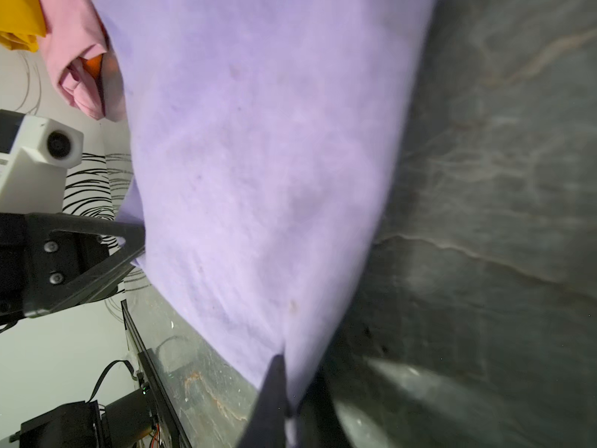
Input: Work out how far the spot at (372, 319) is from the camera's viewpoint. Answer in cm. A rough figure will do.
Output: Somewhere near 8 cm.
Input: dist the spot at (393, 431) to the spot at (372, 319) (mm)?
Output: Straight line: 34 mm.
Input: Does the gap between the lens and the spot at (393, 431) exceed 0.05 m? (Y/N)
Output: Y
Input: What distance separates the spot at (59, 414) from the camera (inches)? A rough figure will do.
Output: Looks like 13 in.
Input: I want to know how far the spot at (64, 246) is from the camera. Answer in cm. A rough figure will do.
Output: I'd say 18 cm.
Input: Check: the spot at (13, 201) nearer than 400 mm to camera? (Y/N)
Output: Y
